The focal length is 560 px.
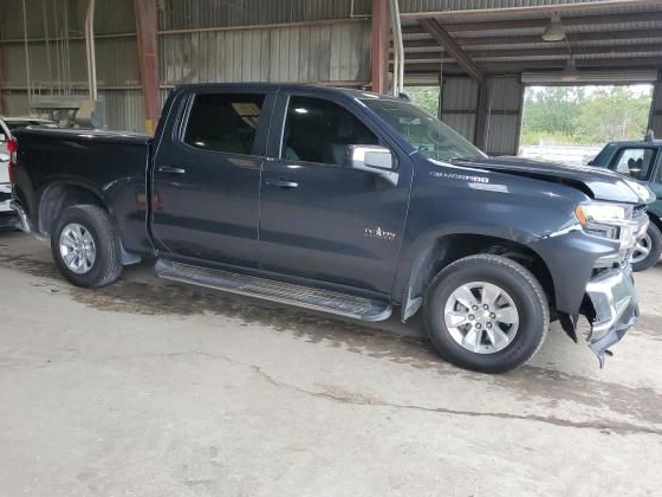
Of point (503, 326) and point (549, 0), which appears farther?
point (549, 0)

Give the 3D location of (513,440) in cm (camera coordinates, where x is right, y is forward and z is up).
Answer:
(98, 298, -103)

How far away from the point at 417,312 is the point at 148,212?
8.47 ft

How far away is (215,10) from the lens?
14.8 metres

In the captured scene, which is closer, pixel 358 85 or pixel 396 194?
pixel 396 194

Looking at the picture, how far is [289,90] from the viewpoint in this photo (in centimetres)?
430

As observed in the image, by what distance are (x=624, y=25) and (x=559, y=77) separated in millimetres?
4513

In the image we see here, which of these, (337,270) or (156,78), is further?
(156,78)

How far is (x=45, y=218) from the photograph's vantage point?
557 cm

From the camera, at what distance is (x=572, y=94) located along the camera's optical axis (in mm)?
43825

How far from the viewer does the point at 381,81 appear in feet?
41.7

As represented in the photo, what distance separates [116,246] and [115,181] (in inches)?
24.8

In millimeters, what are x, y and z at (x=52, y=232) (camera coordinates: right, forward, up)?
(-2755, 5486, 157)

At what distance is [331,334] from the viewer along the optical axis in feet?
14.6

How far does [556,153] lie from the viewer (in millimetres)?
26951

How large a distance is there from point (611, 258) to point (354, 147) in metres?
1.78

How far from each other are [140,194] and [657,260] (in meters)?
6.92

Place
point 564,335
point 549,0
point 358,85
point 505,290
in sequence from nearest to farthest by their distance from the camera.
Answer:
point 505,290, point 564,335, point 549,0, point 358,85

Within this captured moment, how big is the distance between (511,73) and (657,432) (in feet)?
66.4

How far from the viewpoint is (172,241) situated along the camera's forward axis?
4.83 m

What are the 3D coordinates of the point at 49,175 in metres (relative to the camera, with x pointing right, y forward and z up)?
(-2.73, 5.38, 0.70)

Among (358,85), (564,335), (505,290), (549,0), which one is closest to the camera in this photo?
(505,290)

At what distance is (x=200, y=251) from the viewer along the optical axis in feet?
15.5
